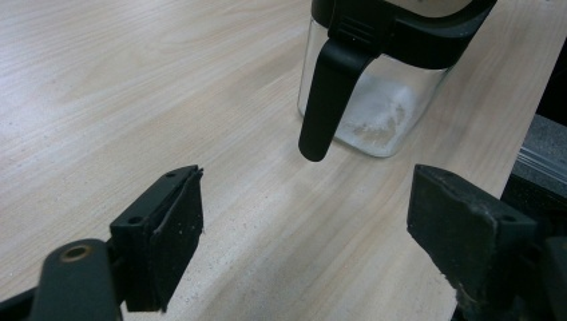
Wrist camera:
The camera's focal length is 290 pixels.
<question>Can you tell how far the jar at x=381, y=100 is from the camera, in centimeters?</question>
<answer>Roughly 15 cm from the viewpoint.</answer>
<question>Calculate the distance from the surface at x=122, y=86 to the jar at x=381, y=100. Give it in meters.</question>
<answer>~0.17 m</answer>
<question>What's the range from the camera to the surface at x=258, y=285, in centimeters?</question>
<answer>Roughly 13 cm from the viewpoint.</answer>
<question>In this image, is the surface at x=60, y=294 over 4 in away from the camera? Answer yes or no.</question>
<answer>no</answer>
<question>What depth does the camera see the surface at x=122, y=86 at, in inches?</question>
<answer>Estimated at 8 in.</answer>
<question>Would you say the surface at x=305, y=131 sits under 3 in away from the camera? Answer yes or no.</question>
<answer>no</answer>
